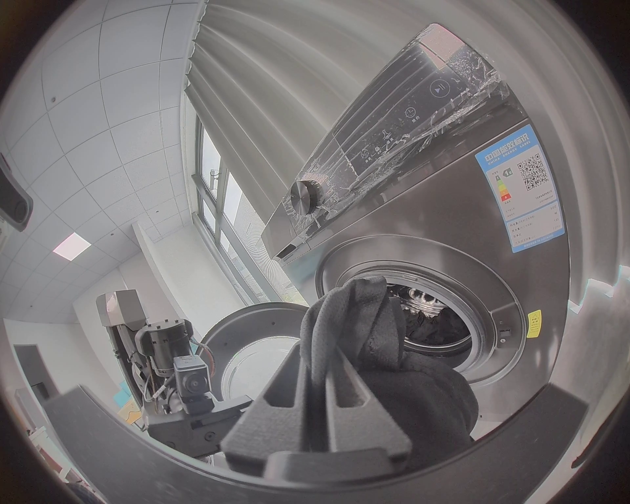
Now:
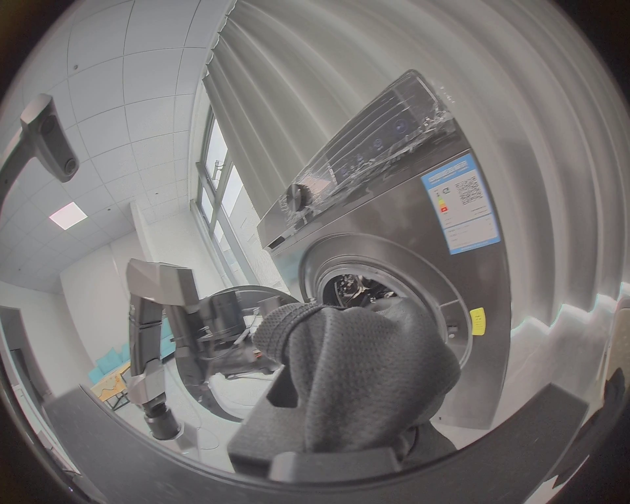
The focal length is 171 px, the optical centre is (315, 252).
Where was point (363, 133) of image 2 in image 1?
[387, 102]
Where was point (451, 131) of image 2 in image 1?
[506, 95]
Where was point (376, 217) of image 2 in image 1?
[415, 212]
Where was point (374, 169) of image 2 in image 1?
[410, 148]
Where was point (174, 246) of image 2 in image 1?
[182, 261]
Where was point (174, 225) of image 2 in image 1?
[179, 240]
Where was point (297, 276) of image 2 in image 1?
[314, 288]
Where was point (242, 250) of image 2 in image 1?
[250, 257]
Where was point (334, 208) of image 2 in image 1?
[356, 205]
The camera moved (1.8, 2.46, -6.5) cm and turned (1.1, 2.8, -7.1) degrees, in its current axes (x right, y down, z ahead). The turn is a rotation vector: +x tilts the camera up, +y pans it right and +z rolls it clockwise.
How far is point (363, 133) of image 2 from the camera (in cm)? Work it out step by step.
Match in image 1: (387, 102)
Lens distortion: too large to triangulate
Depth ≈ 20.3 cm
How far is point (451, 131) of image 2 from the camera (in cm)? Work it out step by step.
Match in image 1: (506, 95)
Lens distortion: too large to triangulate
Depth ≈ 13.0 cm
